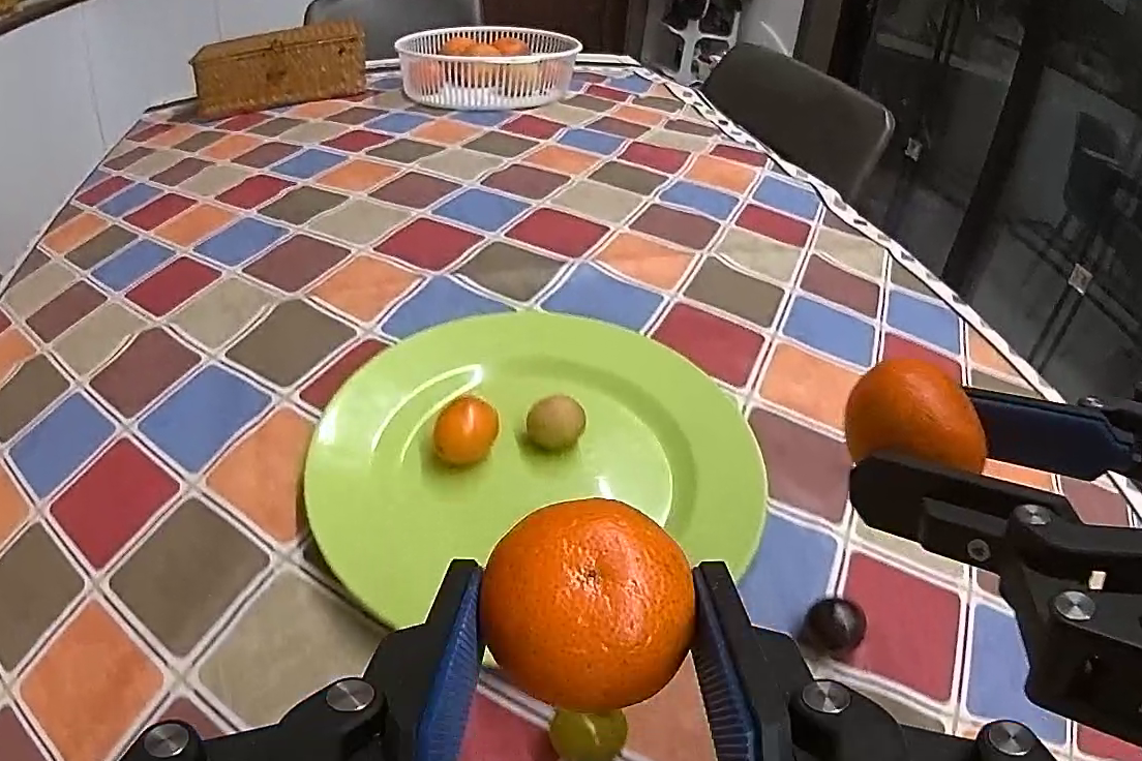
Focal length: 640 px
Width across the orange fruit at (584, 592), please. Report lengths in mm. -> 36
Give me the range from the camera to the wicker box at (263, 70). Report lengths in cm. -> 69.8
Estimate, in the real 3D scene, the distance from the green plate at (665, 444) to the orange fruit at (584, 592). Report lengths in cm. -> 23.4
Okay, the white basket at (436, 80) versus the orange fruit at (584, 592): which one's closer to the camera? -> orange fruit
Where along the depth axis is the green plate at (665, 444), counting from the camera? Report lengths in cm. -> 32.6
